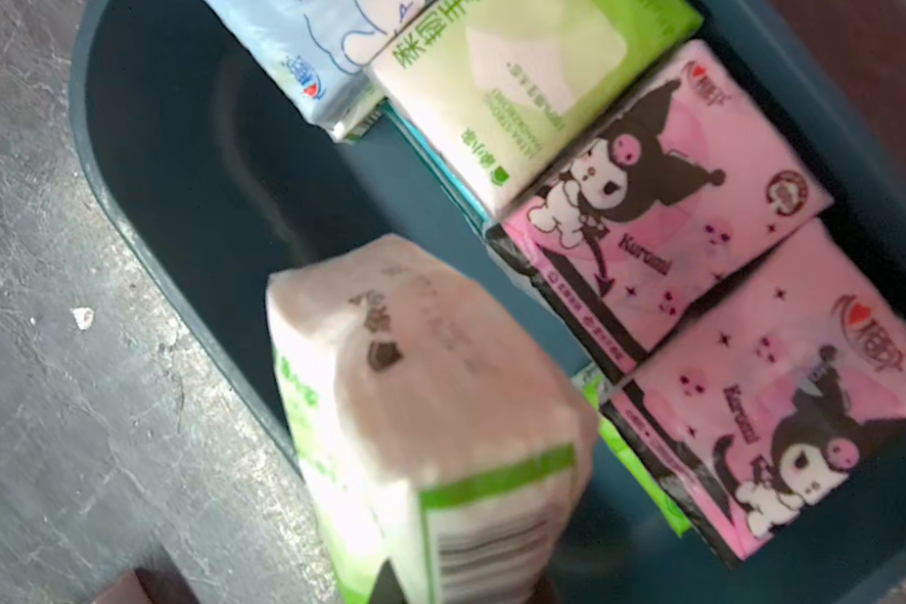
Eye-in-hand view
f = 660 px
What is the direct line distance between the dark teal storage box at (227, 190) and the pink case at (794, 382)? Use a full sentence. The pink case at (794, 382) lies at a distance from the dark teal storage box at (227, 190) of about 7.3 in.
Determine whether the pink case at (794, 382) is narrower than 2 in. no
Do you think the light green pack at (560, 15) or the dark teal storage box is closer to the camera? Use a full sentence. Of the light green pack at (560, 15) and the dark teal storage box, the camera is closer to the light green pack.
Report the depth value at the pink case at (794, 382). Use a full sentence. The pink case at (794, 382) lies at roughly 6.6 in from the camera.
